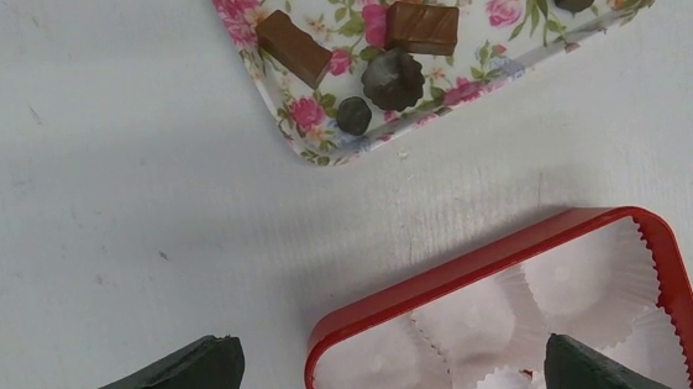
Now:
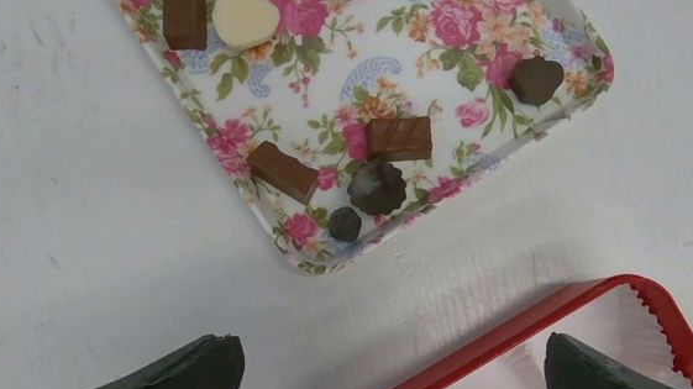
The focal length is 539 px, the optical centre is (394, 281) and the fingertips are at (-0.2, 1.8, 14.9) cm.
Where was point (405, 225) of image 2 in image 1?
[417, 125]
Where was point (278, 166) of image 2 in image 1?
[289, 41]
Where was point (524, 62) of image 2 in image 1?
out of view
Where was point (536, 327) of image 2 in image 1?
[533, 250]
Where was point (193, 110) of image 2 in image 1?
out of view
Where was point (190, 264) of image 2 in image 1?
[185, 137]
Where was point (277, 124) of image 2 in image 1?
out of view
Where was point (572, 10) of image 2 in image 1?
out of view
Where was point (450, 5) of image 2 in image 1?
out of view
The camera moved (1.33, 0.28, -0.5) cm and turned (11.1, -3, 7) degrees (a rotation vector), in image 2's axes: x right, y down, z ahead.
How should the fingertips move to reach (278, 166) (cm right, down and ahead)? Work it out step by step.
In image 1: (289, 41)
Lens distortion: small
Without the rotation = (289, 41) rotated by (-11.1, 3, -7) degrees = (303, 171)
Shift in x = 303 - 278 = 25 px
Pixels from centre = 303 - 394 = -91 px
Depth = (focal length * move right - pixels from centre * move ahead) / shift = (539 * 1.33 - (-91) * (-0.5)) / 25 = (716.87 - 45.5) / 25 = 671.37 / 25 = 26.9 cm
Right of the camera = (x - centre x) * depth / focal length = (278 - 394) * 26.9 / 539 = -5.8 cm
Down from the camera = (y - centre y) * depth / focal length = (166 - 281) * 26.9 / 539 = -5.7 cm
From the fingertips = (right, down, depth) - fingertips = (-5.8, -5.7, 26.9) - (-0.2, 1.8, 14.9) = (-5.6, -7.5, 12.0) cm
Is that point where the fingertips would close? no
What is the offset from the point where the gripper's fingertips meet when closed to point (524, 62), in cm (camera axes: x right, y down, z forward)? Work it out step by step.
In image 1: out of view, so can't triangulate
Depth by eye ≈ 29.4 cm
Right of the camera ≈ 7.2 cm
Down from the camera ≈ -12.1 cm
From the fingertips = (right, down, depth) - fingertips = (7.2, -12.1, 29.4) - (-0.2, 1.8, 14.9) = (7.4, -13.9, 14.5) cm
Is that point where the fingertips would close? no
